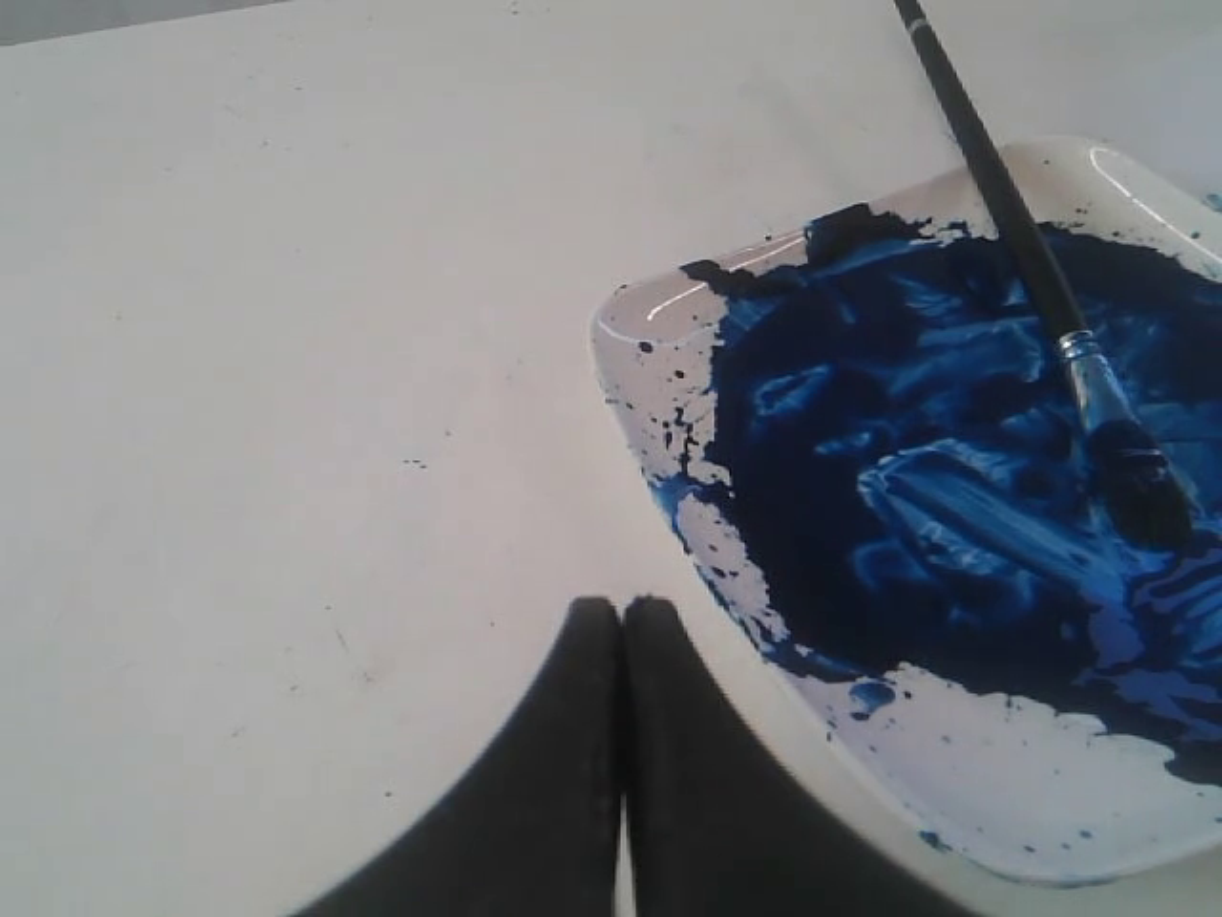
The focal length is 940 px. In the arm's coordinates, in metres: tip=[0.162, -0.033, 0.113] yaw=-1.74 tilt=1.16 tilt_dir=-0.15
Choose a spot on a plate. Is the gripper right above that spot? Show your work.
Plate: at (1012, 791)
Spot straight below the gripper: below the image
Gap right in the image ≈ 0.079 m
Gap up in the image ≈ 0.026 m
Image right, in the arm's axes = (cos(yaw), sin(yaw)) = (cos(-1.74), sin(-1.74)) = (-0.168, -0.986)
Image up, in the arm's axes = (-sin(yaw), cos(yaw)) = (0.986, -0.168)
Move = gap right × image right + gap up × image up = 0.079 × (-0.168, -0.986) + 0.026 × (0.986, -0.168) = (0.012, -0.082) m
New position = tip + move = (0.162, -0.033) + (0.012, -0.082) = (0.174, -0.115) m
Length of the move = √(0.012² + (-0.082)²) = 0.083 m
Lined up (within 0.02 m)? 0.083 ≥ 0.02, so no
